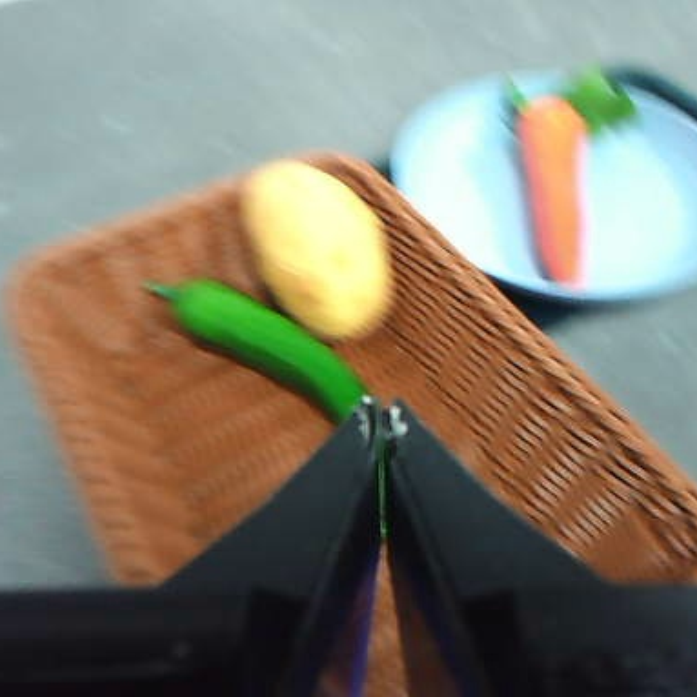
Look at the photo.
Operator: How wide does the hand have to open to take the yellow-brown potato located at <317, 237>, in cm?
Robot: Around 6.3 cm
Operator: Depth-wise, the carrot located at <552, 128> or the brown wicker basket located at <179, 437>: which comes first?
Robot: The brown wicker basket
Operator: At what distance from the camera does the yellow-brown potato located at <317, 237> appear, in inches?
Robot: Around 15.2 in
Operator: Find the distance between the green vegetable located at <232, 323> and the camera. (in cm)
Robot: Around 39.2 cm
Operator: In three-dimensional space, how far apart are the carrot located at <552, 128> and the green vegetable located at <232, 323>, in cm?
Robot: Around 23.9 cm
